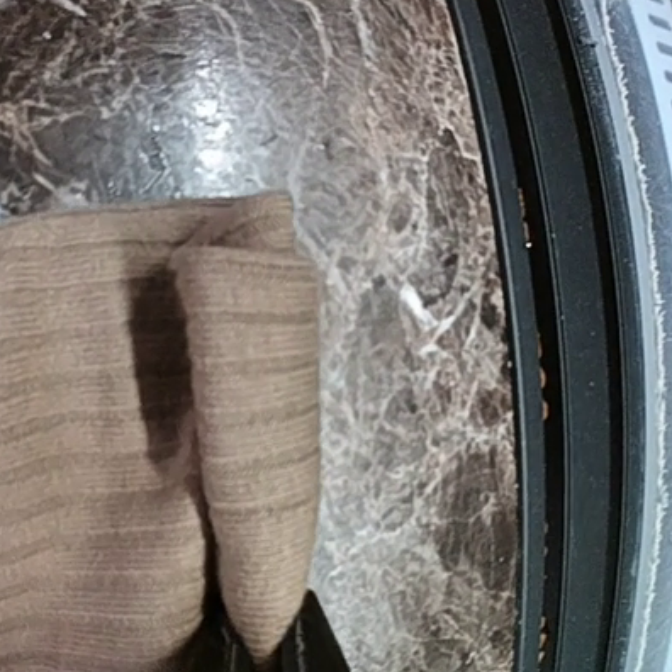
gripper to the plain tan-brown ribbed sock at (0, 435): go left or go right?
left
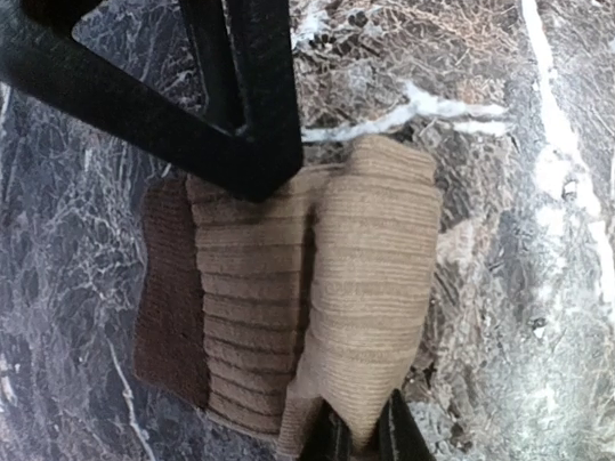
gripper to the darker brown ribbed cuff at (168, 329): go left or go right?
left
